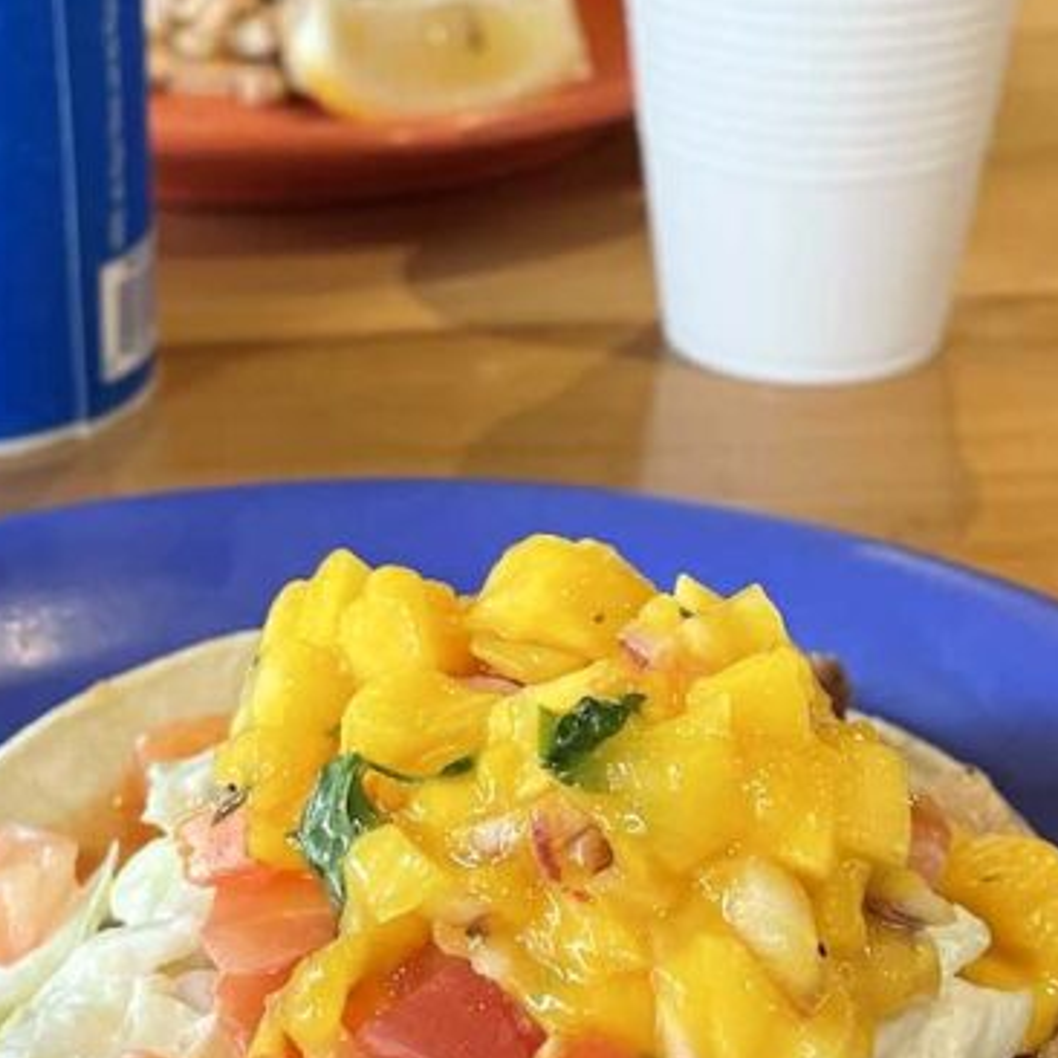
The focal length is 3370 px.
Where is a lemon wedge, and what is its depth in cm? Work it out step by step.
Position in the image: (432, 50)
Edges: (284, 56), (582, 44)
Size in the image = sqrt((582 - 284)^2 + (56 - 44)^2) = 298 px
Physical size ≈ 5.6 cm
Distance = focal length * physical size / size in the image = 3370 * 5.6 / 298 = 63.3 cm
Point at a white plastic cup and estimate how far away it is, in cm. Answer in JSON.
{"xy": [825, 7], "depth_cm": 51.6}
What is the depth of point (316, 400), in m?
0.56
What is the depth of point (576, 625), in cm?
37.7
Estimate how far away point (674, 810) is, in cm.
35.3
